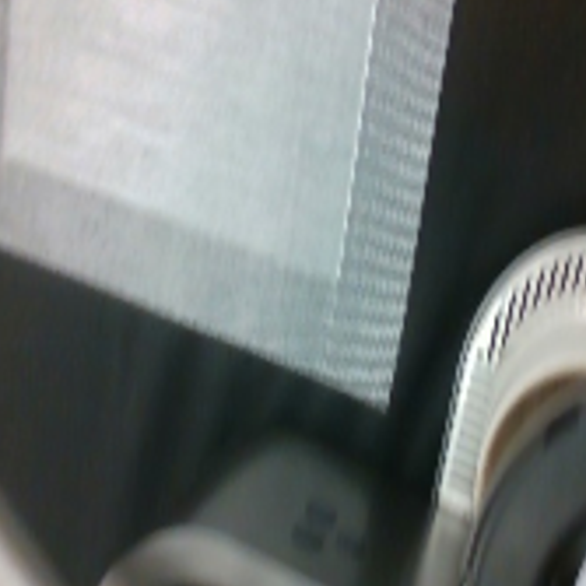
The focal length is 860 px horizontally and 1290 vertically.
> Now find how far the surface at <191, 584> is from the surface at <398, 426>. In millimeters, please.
151 mm
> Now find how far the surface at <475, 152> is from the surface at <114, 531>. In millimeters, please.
290 mm
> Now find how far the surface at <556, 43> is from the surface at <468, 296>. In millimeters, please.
101 mm
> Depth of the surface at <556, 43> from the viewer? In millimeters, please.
447 mm
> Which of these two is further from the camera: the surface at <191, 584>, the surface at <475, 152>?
The surface at <475, 152>
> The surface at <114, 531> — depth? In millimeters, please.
578 mm
